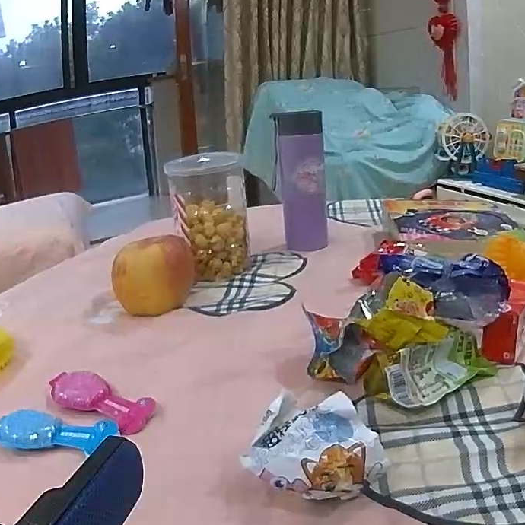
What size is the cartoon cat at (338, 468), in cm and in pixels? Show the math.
True size ≈ 3.4 cm
Edge pixels: (302, 471), (365, 467)
Size in the image = √((365 - 302)² + (471 - 467)²) = 63 px
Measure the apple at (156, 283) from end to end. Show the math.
True size ≈ 8.0 cm
Edge pixels: (146, 238), (163, 314)
Size in the image = √((163 - 146)² + (314 - 238)²) = 78 px
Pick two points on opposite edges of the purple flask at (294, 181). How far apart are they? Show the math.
True size ≈ 6.8 cm
Edge pixels: (276, 183), (325, 179)
Size in the image = √((325 - 276)² + (183 - 179)²) = 49 px
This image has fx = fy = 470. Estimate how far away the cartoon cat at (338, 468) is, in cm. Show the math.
Distance = focal length × true size / size in the image = 470 × 3.4 / 63 = 25.4 cm
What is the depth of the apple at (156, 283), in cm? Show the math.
Distance = focal length × true size / size in the image = 470 × 8.0 / 78 = 48.2 cm
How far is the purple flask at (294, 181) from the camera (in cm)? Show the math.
Distance = focal length × true size / size in the image = 470 × 6.8 / 49 = 65.2 cm
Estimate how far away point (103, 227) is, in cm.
319.8
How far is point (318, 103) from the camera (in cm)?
231.8
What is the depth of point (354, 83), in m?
2.557
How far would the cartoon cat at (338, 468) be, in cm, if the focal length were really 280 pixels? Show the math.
Distance = focal length × true size / size in the image = 280 × 3.4 / 63 = 15.1 cm
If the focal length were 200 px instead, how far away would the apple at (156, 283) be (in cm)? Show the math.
Distance = focal length × true size / size in the image = 200 × 8.0 / 78 = 20.5 cm
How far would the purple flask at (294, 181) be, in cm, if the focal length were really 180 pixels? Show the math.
Distance = focal length × true size / size in the image = 180 × 6.8 / 49 = 25.0 cm
